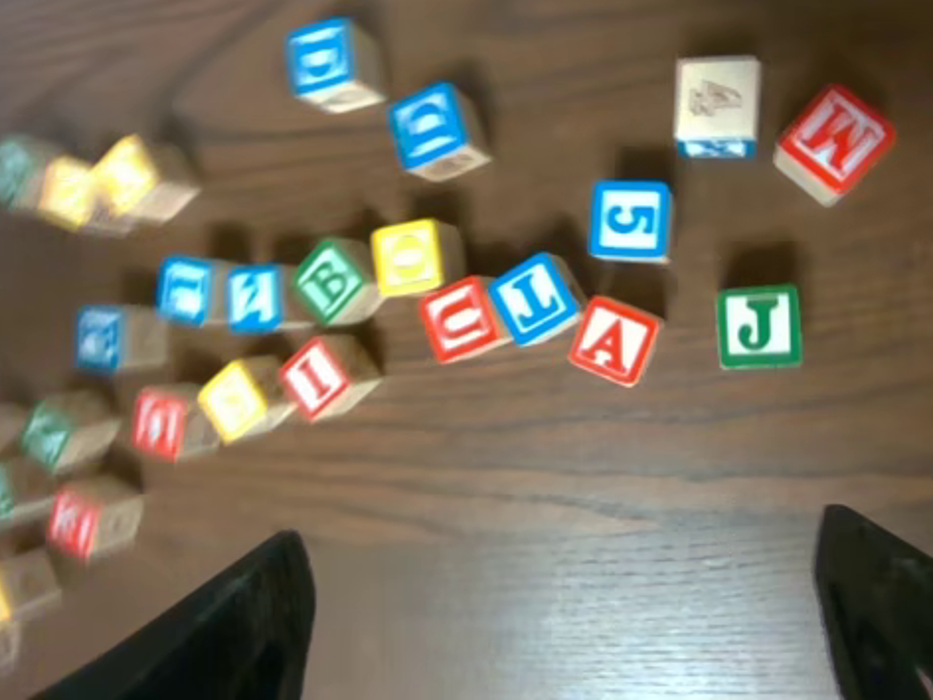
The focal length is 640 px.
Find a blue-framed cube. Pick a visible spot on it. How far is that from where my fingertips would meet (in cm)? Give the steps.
Where the fingertips would meet: pixel (543, 577), depth ≈ 9.5 cm
Blue-framed cube: pixel (536, 295), depth ≈ 26.7 cm
Forward = object depth - fingertip depth = 26.7 - 9.5 = 17.2 cm
Right of the fingertips ≈ -0.3 cm
Down from the fingertips ≈ -5.4 cm
Straight-line distance = √(forward² + right² + down²) = √(17.2² + (-0.3)² + (-5.4)²) = 18.0 cm
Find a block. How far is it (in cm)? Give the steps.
Position in the image: (839, 137)
Edge pixels: (800, 116), (865, 174)
Apparent size = √((865 - 800)² + (174 - 116)²) = 87 px
Actual size ≈ 3.2 cm
Depth = focal length × actual size / apparent size = 640 × 3.2 / 87 = 23.5 cm
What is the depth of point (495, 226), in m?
0.303
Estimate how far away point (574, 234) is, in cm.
29.3
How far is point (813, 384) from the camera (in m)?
0.269
